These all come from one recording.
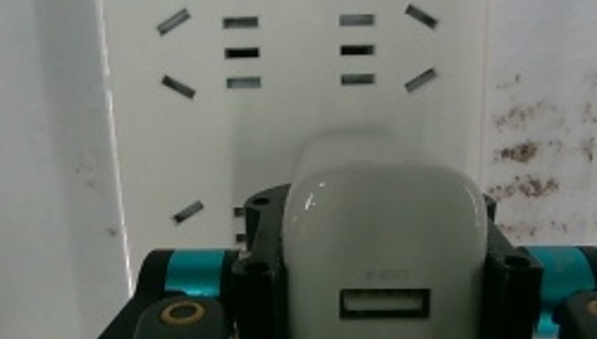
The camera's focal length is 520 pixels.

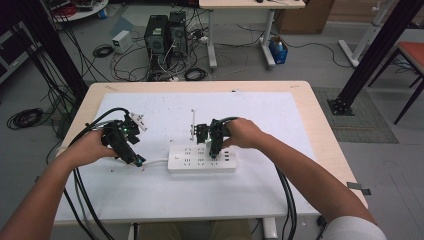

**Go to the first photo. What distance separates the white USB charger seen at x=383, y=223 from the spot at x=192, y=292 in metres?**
~0.033 metres

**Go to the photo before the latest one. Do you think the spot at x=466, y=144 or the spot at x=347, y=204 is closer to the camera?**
It looks like the spot at x=347, y=204 is nearer.

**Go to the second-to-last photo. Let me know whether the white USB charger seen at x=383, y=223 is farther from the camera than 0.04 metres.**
Yes.

